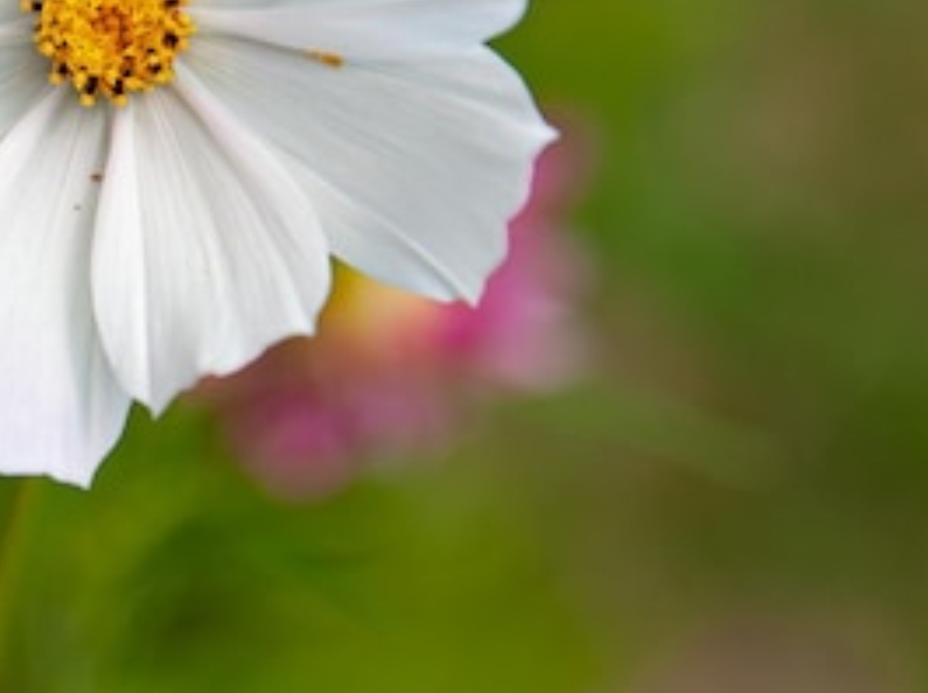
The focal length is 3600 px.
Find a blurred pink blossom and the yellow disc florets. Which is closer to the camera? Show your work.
Blurred pink blossom: pixel (407, 358), depth ~ 37.6 cm
Yellow disc florets: pixel (110, 19), depth ~ 26.9 cm
Depths: 26.9 < 37.6
Closer: yellow disc florets
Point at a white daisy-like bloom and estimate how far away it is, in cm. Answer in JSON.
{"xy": [61, 12], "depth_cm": 27.2}
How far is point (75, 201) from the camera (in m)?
0.271
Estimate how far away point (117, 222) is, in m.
0.266
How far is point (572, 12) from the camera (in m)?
0.468
